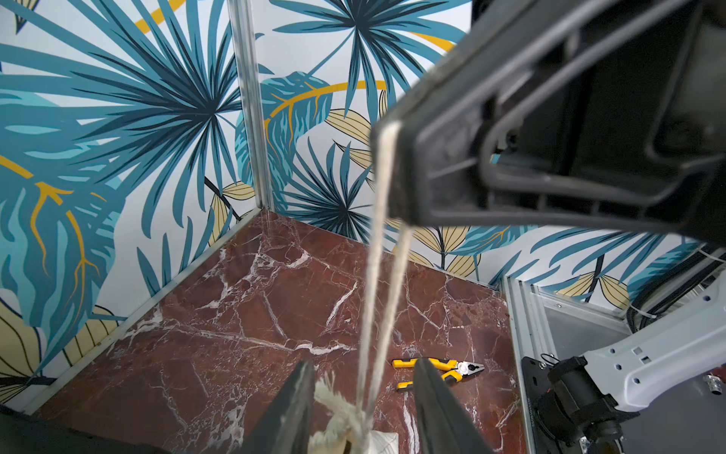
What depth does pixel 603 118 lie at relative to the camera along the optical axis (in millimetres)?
61

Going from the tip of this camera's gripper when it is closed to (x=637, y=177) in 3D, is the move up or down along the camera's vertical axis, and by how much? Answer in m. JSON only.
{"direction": "up", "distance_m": 0.061}

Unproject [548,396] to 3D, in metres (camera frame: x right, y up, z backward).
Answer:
(0.308, -0.264, -0.420)

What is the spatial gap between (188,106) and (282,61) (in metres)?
0.22

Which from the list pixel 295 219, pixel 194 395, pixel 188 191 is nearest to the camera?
pixel 194 395

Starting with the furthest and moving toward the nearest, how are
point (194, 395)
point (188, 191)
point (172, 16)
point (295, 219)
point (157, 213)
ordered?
point (295, 219) > point (188, 191) > point (157, 213) > point (172, 16) > point (194, 395)

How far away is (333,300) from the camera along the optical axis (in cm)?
56.7

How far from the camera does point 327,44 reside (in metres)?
0.53

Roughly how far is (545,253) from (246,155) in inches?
32.01

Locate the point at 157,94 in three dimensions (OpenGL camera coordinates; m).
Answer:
(-0.359, 0.216, -0.443)

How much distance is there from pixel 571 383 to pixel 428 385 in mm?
433

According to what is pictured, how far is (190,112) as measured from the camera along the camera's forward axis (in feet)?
1.68

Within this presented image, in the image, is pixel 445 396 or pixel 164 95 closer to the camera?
pixel 445 396

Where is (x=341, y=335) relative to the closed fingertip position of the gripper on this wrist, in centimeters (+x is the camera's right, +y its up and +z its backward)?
(-4.3, -15.4, -41.5)

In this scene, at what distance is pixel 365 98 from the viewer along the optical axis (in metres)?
0.56

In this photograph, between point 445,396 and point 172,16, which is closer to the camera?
point 445,396

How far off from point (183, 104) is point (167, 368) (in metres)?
0.45

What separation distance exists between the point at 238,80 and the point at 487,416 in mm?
829

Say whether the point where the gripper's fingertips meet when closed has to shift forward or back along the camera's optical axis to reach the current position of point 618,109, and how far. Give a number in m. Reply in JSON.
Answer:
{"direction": "back", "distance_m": 0.037}

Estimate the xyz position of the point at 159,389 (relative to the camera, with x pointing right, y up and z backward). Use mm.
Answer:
(-321, -242, -399)

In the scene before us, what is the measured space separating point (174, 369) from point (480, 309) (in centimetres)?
62.4

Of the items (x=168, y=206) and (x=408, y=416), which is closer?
(x=408, y=416)

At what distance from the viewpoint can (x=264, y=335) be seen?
48.8 centimetres

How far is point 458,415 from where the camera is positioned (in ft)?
0.22

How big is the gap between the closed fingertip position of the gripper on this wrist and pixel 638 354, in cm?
41.4

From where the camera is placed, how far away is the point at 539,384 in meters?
0.48

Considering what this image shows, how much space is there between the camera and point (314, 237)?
0.71 m
